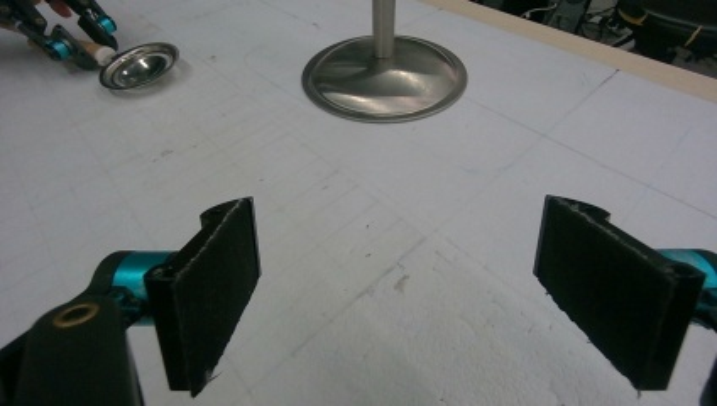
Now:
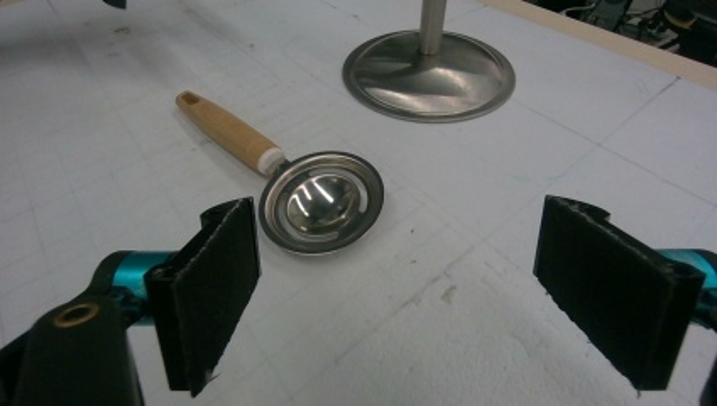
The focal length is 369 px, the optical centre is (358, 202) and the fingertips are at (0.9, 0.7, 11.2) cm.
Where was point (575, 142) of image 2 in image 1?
[523, 135]
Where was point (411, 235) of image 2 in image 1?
[367, 230]
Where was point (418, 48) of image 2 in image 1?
[372, 52]
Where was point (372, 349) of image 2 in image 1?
[328, 340]
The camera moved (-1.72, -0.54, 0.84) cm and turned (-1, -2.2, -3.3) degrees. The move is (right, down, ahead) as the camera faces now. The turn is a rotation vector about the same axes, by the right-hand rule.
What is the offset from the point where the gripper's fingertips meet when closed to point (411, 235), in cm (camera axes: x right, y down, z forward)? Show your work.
In image 1: (367, 230)
Lens distortion: small
Corrected for the turn = (367, 230) rotated by (1, 2.2, 3.3) degrees = (380, 224)
Shift in x = 380 − 411 = -31 px
Pixels from centre = 380 − 358 = 22 px
Depth = (focal length × move right − pixels from centre × move ahead) ÷ shift = (369 × (-1.72) − 22 × 0.84) ÷ (-31) = (-634.68 − 18.48) ÷ (-31) = -653.16 ÷ (-31) = 21.1 cm
Right of the camera = (x − centre x) × depth ÷ focal length = (411 − 358) × 21.1 ÷ 369 = 3.0 cm
Down from the camera = (y − centre y) × depth ÷ focal length = (235 − 202) × 21.1 ÷ 369 = 1.9 cm
Offset = (right, down, depth) − fingertips = (3.0, 1.9, 21.1) − (0.9, 0.7, 11.2) = (2.1, 1.2, 9.9) cm
If I closed now, would that point be between the fingertips? no
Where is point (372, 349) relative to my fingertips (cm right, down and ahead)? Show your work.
In image 1: (328, 340)
Lens distortion: small
Corrected for the turn = (328, 340) rotated by (1, 2.2, 3.3) degrees = (335, 331)
Shift in x = 335 − 372 = -37 px
Pixels from centre = 335 − 358 = -23 px
Depth = (focal length × move right − pixels from centre × move ahead) ÷ shift = (369 × (-1.72) − (-23) × 0.84) ÷ (-37) = (-634.68 − (-19.32)) ÷ (-37) = -615.36 ÷ (-37) = 16.6 cm
Right of the camera = (x − centre x) × depth ÷ focal length = (372 − 358) × 16.6 ÷ 369 = 0.6 cm
Down from the camera = (y − centre y) × depth ÷ focal length = (349 − 202) × 16.6 ÷ 369 = 6.6 cm
Offset = (right, down, depth) − fingertips = (0.6, 6.6, 16.6) − (0.9, 0.7, 11.2) = (-0.3, 5.9, 5.4) cm
If I closed now, would that point be between the fingertips? no
